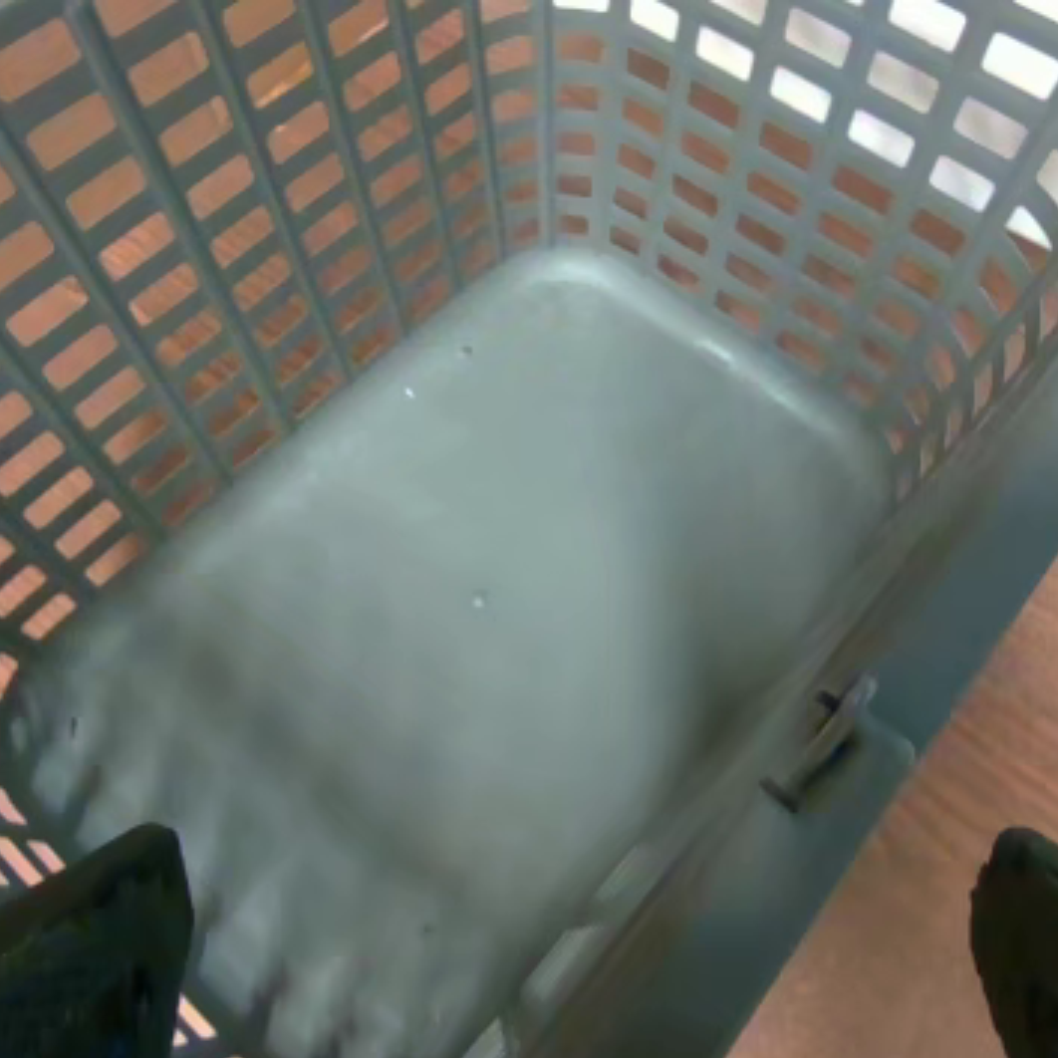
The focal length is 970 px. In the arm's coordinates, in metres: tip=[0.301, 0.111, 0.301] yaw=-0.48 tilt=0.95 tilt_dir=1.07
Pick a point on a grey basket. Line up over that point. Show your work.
Grey basket: pixel (557, 354)
Where the gripper would land: (543, 1014)
Gap right in the picture ≈ -0.001 m
Gap up in the picture ≈ 0.296 m
Picture right, in the arm's axes = (cos(yaw), sin(yaw)) = (cos(-0.48), sin(-0.48)) = (0.887, -0.462)
Picture up, in the arm's axes = (-sin(yaw), cos(yaw)) = (0.462, 0.887)
Move = gap right × picture right + gap up × picture up = -0.001 × (0.887, -0.462) + 0.296 × (0.462, 0.887) = (0.136, 0.263) m
New position = tip + move = (0.301, 0.111) + (0.136, 0.263) = (0.437, 0.374) m
Length of the move = √(0.136² + 0.263²) = 0.296 m
Lined up before the move (within 0.02 m)? 0.296 ≥ 0.02, so no
